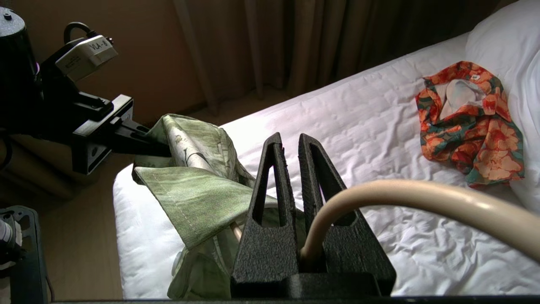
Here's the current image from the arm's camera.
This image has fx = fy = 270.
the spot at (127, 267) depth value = 0.69 meters
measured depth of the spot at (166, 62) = 1.58 meters
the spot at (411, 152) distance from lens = 0.83 meters
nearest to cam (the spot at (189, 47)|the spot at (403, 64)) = the spot at (403, 64)
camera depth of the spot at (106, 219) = 1.37 meters
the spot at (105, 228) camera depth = 1.34 meters
